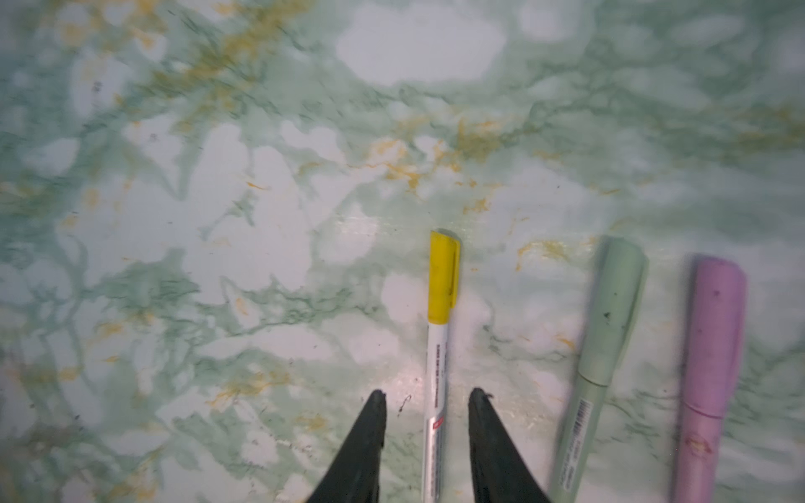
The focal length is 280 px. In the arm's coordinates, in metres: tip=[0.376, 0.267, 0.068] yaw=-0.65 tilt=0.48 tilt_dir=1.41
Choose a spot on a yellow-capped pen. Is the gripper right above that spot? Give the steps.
Yellow-capped pen: at (438, 348)
Going straight down, the gripper lands at: (442, 348)
Offset right in the image ≈ -0.001 m
Offset up in the image ≈ 0.000 m
Image right, in the arm's axes = (cos(yaw), sin(yaw)) = (cos(-0.65), sin(-0.65)) = (0.796, -0.605)
Image up, in the arm's axes = (-sin(yaw), cos(yaw)) = (0.605, 0.796)
Move = offset right · image right + offset up · image up = -0.001 · (0.796, -0.605) + 0.000 · (0.605, 0.796) = (-0.001, 0.001) m
Target = tip + move = (0.376, 0.267) + (-0.001, 0.001) = (0.375, 0.268) m
Distance to move = √((-0.001)² + 0.001²) = 0.001 m
Lined up (within 0.02 m)? 0.001 < 0.02, so yes
